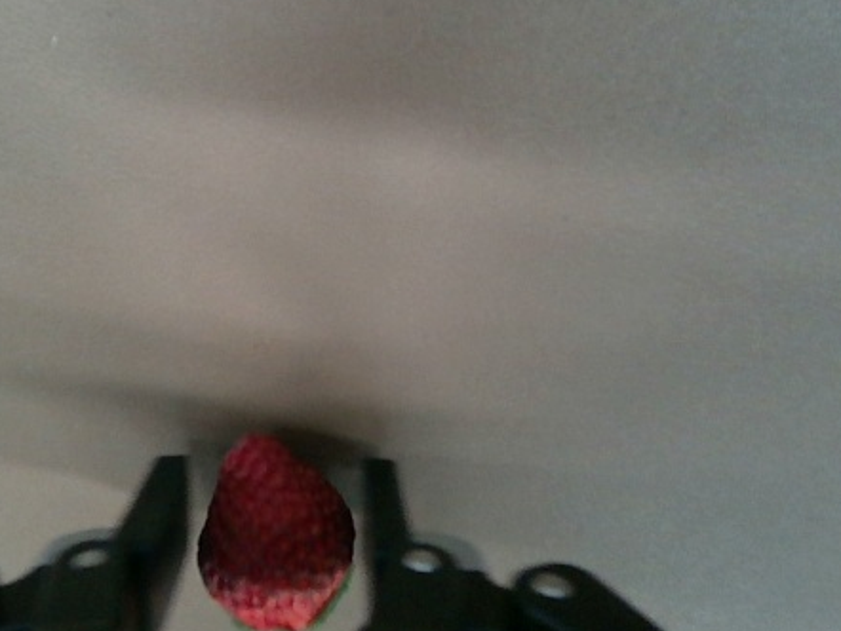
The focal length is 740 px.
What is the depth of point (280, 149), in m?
0.127
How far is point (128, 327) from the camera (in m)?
0.147
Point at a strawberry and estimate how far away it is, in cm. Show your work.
Position in the image: (276, 538)
Endpoints: (221, 606), (318, 474)
Apparent size = sqrt((318 - 221)^2 + (606 - 474)^2) = 164 px
True size: about 3.1 cm
Distance = focal length * true size / apparent size = 740 * 3.1 / 164 = 14.0 cm
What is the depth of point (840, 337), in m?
0.134
